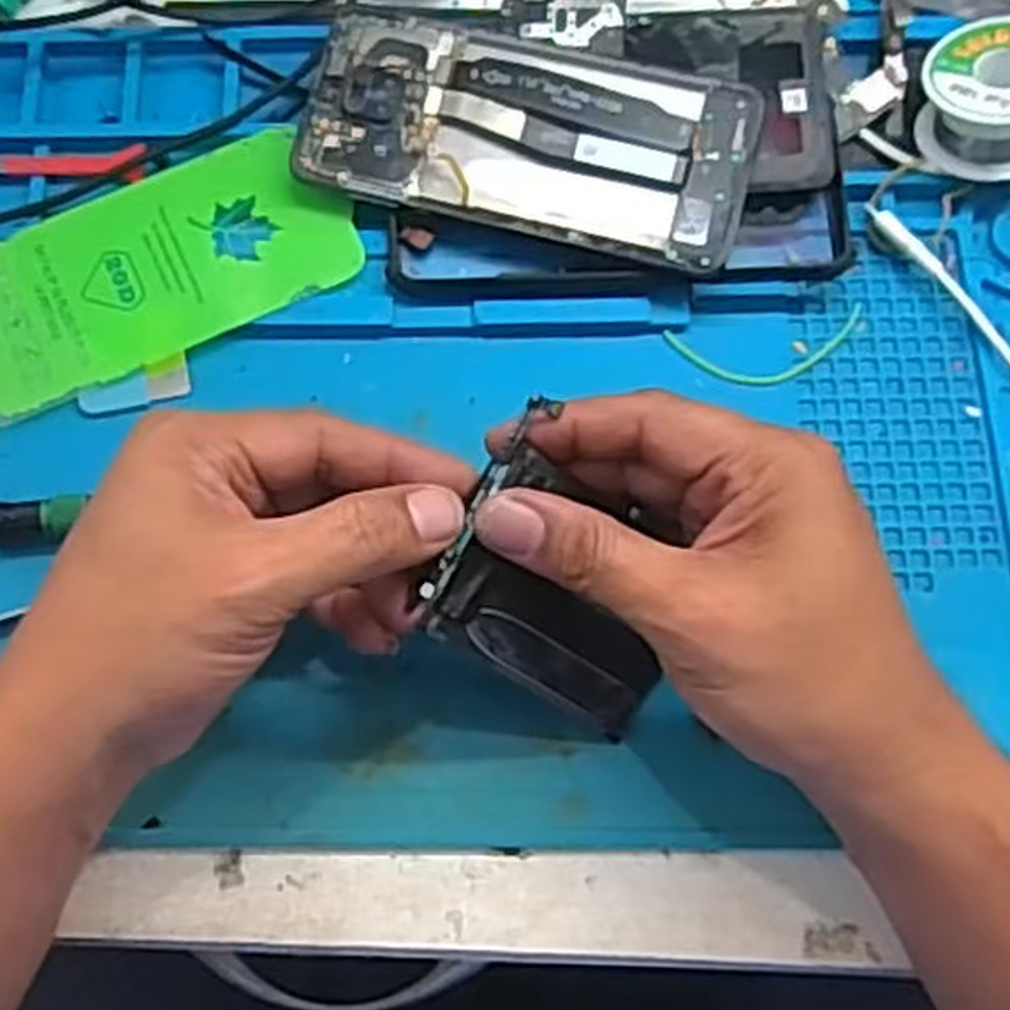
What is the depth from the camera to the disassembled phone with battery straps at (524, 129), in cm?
42.9
